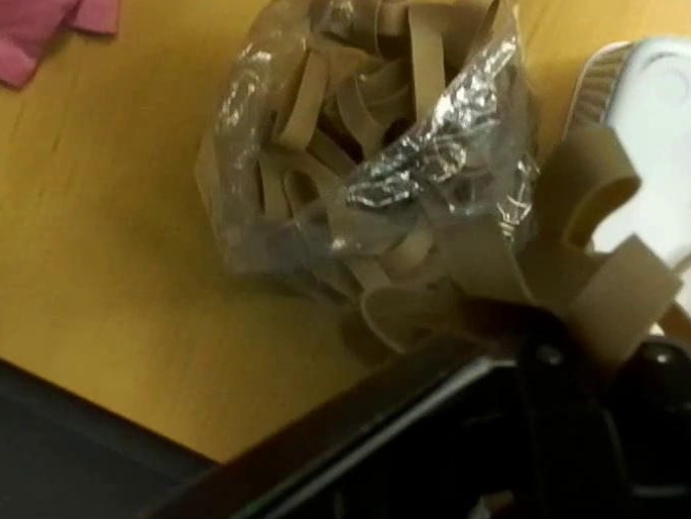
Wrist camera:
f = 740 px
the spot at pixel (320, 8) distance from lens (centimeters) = 32.2
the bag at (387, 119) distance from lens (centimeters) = 32.5
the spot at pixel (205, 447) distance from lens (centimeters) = 54.1
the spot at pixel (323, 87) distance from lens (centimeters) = 33.8
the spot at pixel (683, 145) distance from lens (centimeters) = 26.7
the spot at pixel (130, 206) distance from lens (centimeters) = 52.6
